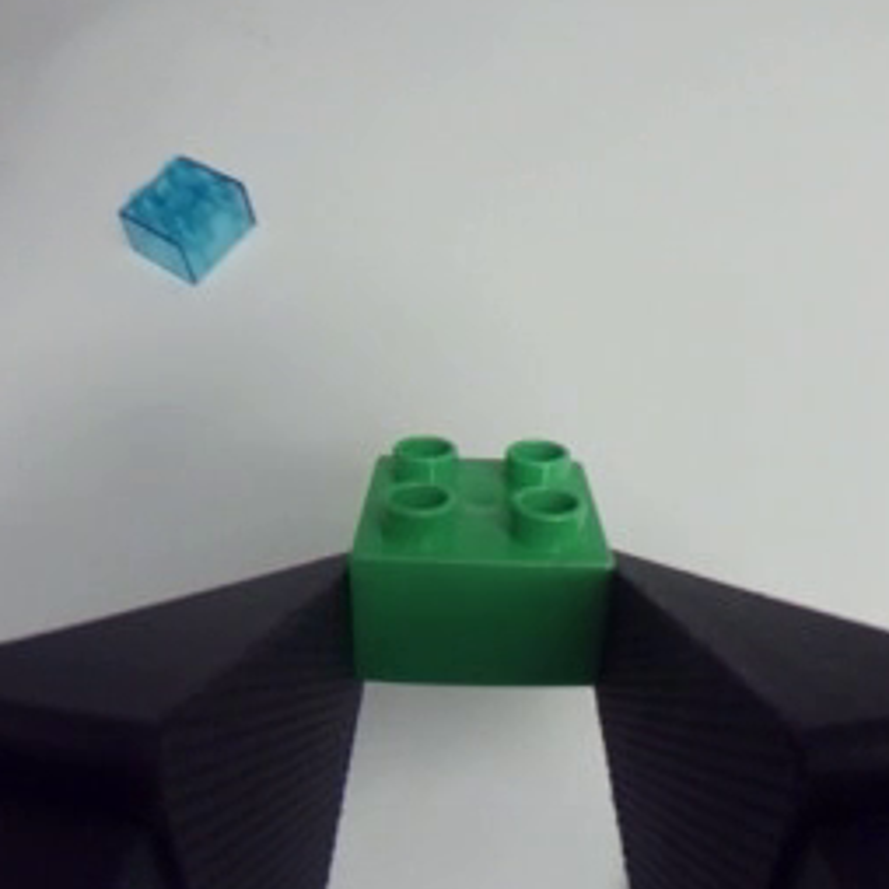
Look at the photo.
Would you say the small green brick is wider than 2 cm?
yes
The small green brick is how far from the camera?
9.7 cm
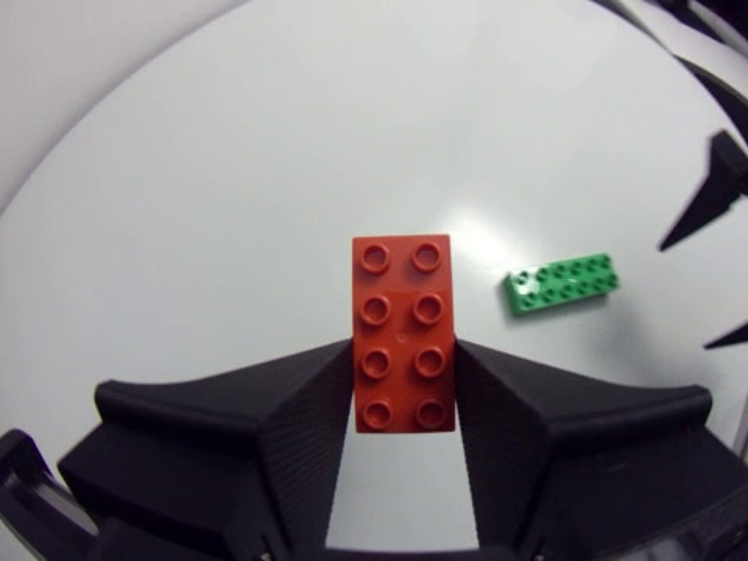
Would you say the red brick is wider than 7.4 cm?
no
The red brick is how far from the camera?
10.9 cm
